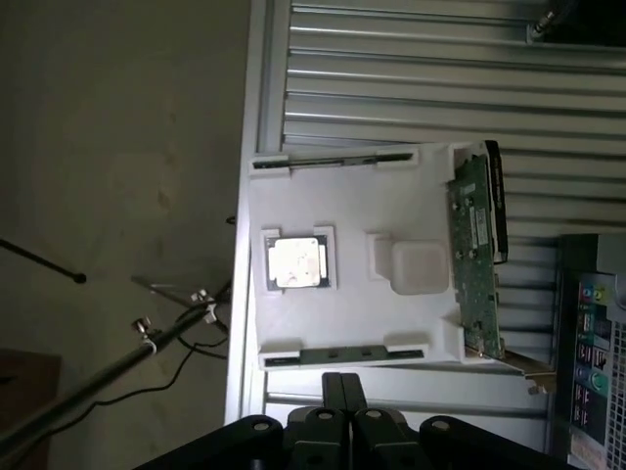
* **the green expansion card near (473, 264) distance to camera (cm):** 29
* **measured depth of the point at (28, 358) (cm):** 118
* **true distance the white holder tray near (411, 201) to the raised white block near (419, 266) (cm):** 15
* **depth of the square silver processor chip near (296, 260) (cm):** 33
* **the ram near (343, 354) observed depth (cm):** 33
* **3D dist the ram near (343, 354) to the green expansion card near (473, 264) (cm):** 13
